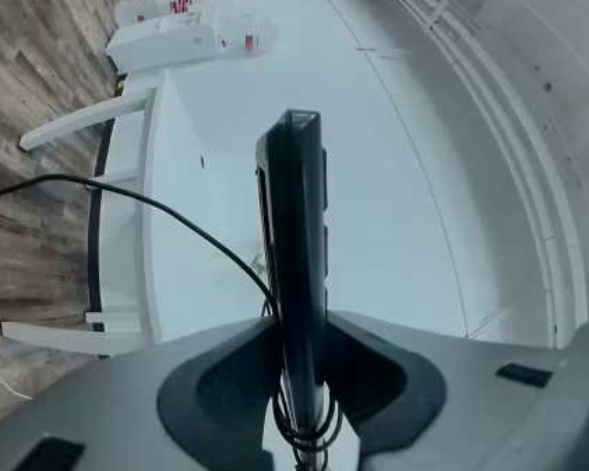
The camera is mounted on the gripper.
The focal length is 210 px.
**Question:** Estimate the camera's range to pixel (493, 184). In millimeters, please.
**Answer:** 1404 millimeters

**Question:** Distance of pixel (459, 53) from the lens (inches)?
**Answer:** 46.4 inches

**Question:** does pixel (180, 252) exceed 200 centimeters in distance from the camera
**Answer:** no

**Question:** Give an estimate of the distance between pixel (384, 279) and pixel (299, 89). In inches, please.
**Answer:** 57.3 inches

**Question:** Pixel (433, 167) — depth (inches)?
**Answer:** 55.0 inches

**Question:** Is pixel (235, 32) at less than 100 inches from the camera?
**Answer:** yes

